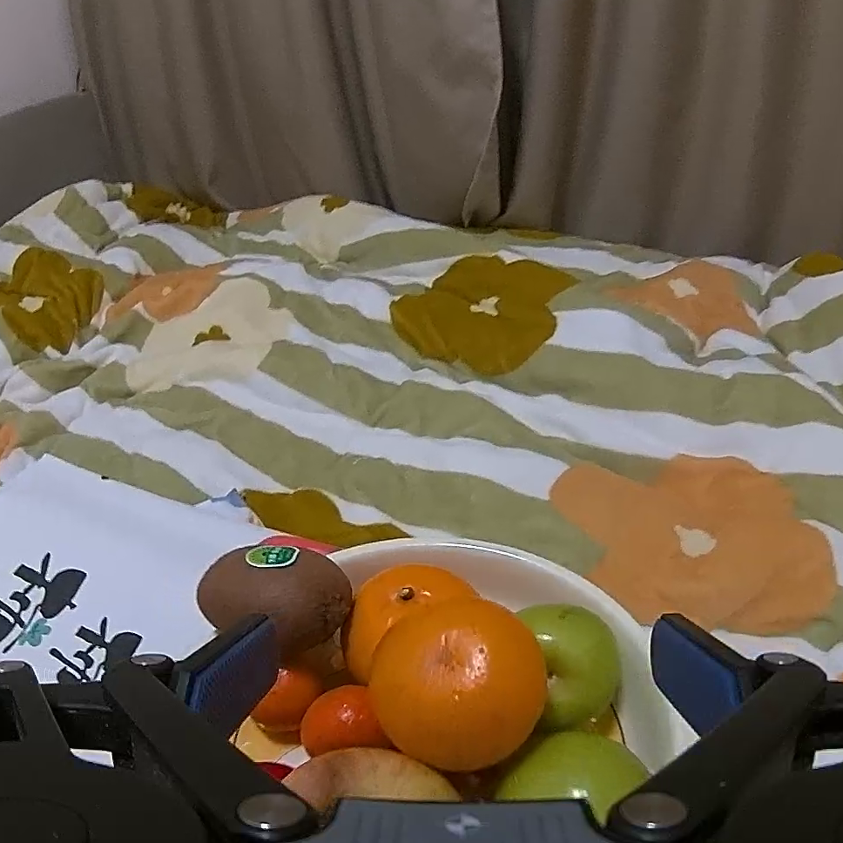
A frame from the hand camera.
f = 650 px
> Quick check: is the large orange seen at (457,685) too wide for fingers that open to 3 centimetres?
Yes.
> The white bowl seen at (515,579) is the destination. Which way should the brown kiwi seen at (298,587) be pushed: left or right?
Right.
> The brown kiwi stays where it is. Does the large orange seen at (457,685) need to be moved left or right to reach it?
Left.
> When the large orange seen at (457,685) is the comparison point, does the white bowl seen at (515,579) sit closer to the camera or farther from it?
Farther.
